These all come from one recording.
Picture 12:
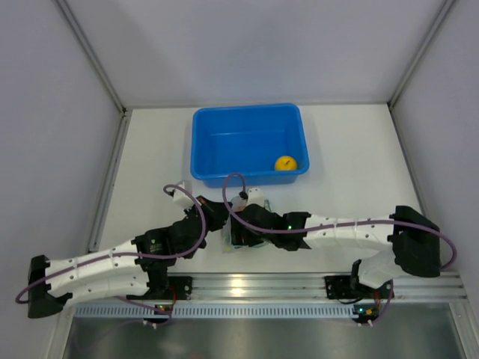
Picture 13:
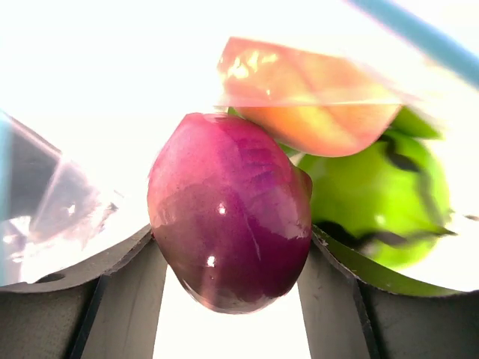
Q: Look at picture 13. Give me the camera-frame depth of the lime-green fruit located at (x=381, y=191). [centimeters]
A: 13.1 centimetres
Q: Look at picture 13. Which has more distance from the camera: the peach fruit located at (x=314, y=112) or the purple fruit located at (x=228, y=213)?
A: The peach fruit
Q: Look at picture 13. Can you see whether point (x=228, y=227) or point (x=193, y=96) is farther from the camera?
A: Point (x=193, y=96)
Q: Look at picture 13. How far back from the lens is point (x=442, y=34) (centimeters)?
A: 16.9 centimetres
